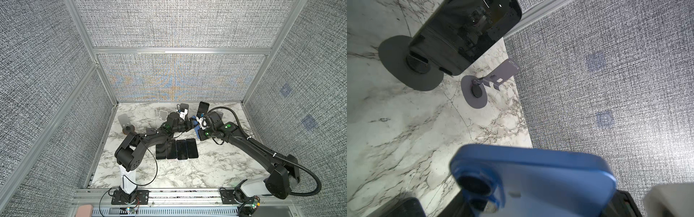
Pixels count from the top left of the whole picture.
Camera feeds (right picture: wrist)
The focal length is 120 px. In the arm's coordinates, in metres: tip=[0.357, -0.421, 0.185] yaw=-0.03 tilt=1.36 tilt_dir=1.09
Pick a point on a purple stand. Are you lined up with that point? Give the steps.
Purple stand: at (476, 91)
Where the gripper would land, going straight down: (401, 191)
Gap right in the picture ≈ 0.055 m
Gap up in the picture ≈ 0.206 m
Picture right, in the arm's axes = (cos(yaw), sin(yaw)) = (cos(-0.03), sin(-0.03)) = (1.000, -0.030)
Picture up, in the arm's axes = (-sin(yaw), cos(yaw)) = (0.030, 1.000)
Move = gap right × picture right + gap up × picture up = 0.055 × (1.000, -0.030) + 0.206 × (0.030, 1.000) = (0.061, 0.204) m
New position = tip + move = (0.357, -0.421) + (0.061, 0.204) = (0.418, -0.217) m
Distance to move = √(0.061² + 0.204²) = 0.213 m
Lined up (within 0.02 m)? 0.213 ≥ 0.02, so no
